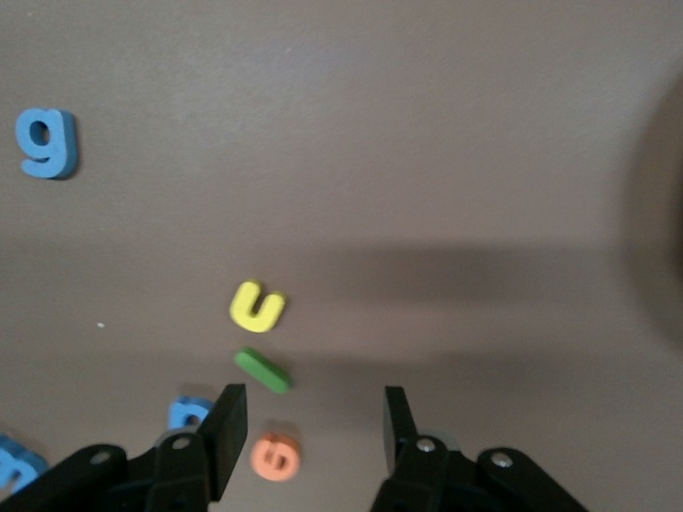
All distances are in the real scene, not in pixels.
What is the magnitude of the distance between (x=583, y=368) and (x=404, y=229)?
12.6cm

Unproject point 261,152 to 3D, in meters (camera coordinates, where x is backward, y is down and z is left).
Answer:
(-0.206, -0.053, 0.041)

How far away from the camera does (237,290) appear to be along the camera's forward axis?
0.723 ft

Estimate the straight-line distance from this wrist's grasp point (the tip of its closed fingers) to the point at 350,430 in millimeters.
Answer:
82

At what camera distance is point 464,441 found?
9.23 inches

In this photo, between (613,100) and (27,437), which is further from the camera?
(27,437)

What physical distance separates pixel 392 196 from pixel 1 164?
0.657 ft

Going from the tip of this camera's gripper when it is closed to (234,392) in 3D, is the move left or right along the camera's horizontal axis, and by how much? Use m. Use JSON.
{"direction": "left", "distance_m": 0.029}

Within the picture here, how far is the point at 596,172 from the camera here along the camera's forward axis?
0.205m

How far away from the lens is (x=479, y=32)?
0.195 meters

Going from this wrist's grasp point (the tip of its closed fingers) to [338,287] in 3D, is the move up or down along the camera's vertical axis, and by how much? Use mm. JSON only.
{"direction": "up", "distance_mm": 44}

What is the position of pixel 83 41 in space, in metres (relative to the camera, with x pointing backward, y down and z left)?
(-0.198, -0.105, 0.126)

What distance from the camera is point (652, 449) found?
23.3 cm

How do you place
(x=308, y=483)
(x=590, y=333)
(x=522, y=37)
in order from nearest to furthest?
(x=522, y=37), (x=590, y=333), (x=308, y=483)

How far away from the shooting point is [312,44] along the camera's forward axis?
0.197 m

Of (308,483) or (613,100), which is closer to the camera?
(613,100)

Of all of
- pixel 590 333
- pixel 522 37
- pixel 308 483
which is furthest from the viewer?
pixel 308 483

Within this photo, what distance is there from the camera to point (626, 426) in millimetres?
231

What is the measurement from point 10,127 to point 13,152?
1.2cm

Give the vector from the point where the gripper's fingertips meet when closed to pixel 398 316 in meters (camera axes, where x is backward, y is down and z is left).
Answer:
(-0.058, -0.028, -0.040)

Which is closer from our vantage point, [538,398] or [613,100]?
[613,100]

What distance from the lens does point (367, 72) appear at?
0.199 metres

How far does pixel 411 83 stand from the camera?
0.199m

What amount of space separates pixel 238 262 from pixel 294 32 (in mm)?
117

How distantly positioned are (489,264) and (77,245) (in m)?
0.217

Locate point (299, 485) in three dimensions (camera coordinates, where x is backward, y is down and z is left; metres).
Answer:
(-0.242, 0.135, 0.026)

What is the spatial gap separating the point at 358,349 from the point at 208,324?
82 millimetres
